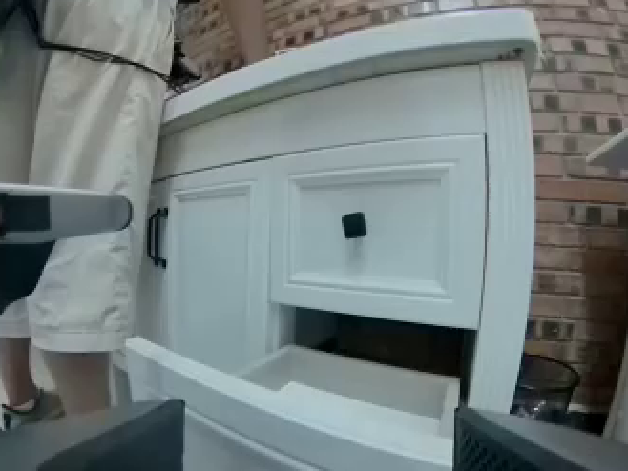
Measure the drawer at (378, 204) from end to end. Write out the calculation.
Physical size ~ 21.5 cm
Opposite edges: (378, 143), (378, 315)
Apparent size = 315 - 143 = 172 px
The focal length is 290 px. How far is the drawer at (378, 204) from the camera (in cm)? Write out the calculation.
Distance from the camera = focal length * physical size / apparent size = 290 * 21.5 / 172 = 36.2 cm
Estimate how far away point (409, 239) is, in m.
0.334
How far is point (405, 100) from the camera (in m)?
0.320
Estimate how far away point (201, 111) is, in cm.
45.7
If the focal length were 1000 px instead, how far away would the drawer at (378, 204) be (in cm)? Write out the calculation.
Distance from the camera = focal length * physical size / apparent size = 1000 * 21.5 / 172 = 125.0 cm
